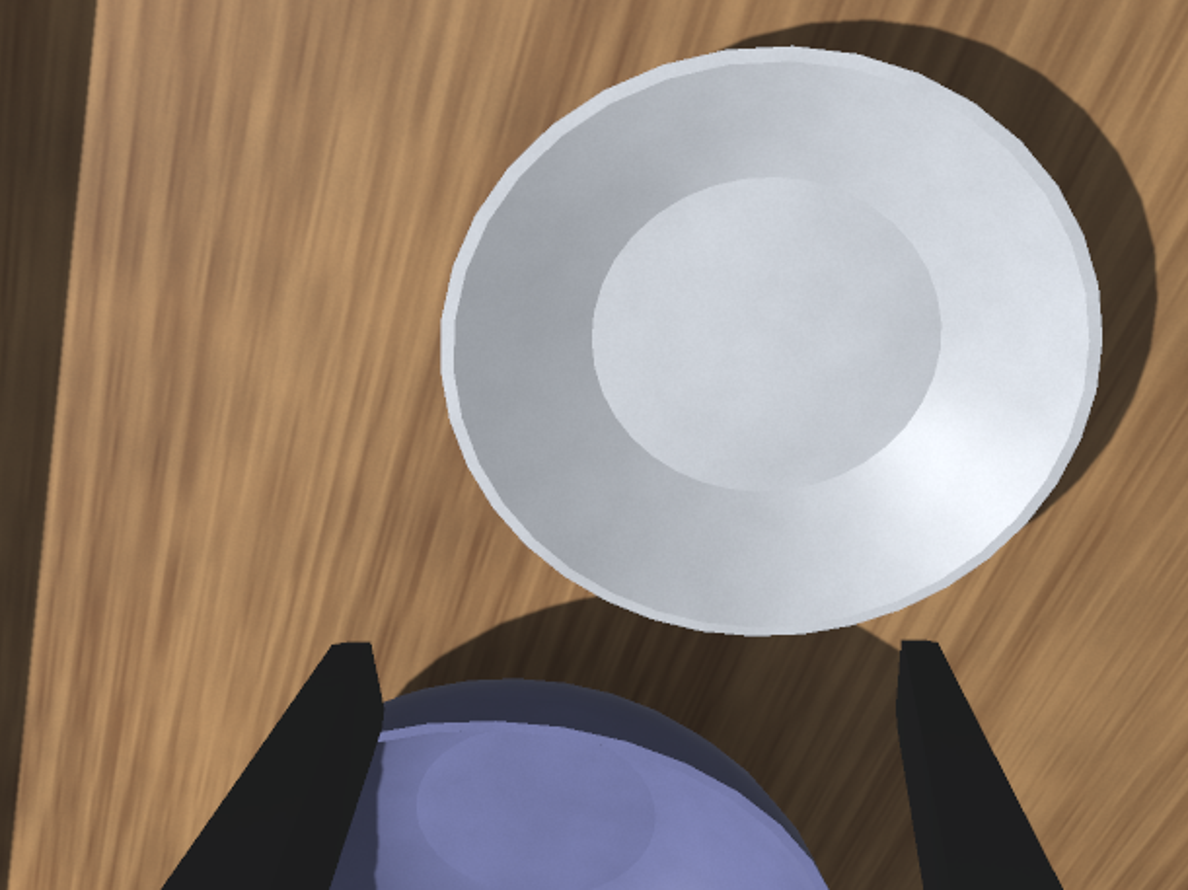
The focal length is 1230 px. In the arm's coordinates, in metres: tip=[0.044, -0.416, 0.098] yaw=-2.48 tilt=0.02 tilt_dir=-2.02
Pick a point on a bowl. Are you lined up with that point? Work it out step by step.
Bowl: pixel (559, 799)
Going straight down, the gripper lands at: (673, 154)
Offset right in the image ≈ -0.041 m
Offset up in the image ≈ -0.205 m
Image right, in the arm's axes = (cos(yaw), sin(yaw)) = (cos(-2.48), sin(-2.48)) = (-0.789, -0.614)
Image up, in the arm's axes = (-sin(yaw), cos(yaw)) = (0.614, -0.789)
Move = offset right * image right + offset up * image up = -0.041 * (-0.789, -0.614) + (-0.205) * (0.614, -0.789) = (-0.094, 0.187) m
New position = tip + move = (0.044, -0.416) + (-0.094, 0.187) = (-0.050, -0.229) m
Length of the move = sqrt((-0.094)^2 + 0.187^2) = 0.209 m
Lined up (within 0.02 m)? 0.209 >= 0.02, so no
